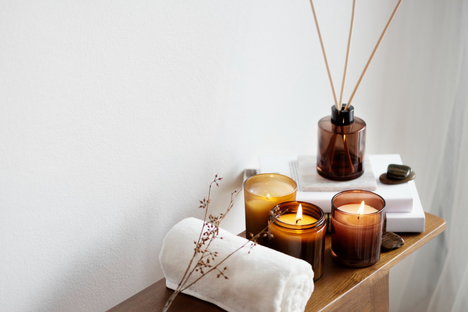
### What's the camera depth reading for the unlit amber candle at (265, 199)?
The photo places the unlit amber candle at (265, 199) at a depth of 897 millimeters.

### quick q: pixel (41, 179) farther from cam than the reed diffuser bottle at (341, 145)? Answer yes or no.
No

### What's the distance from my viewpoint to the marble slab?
The marble slab sits 990 millimeters from the camera.

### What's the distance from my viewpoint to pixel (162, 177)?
Pixel (162, 177) appears at a camera distance of 962 millimeters.

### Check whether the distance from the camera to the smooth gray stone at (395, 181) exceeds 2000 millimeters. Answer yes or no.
No

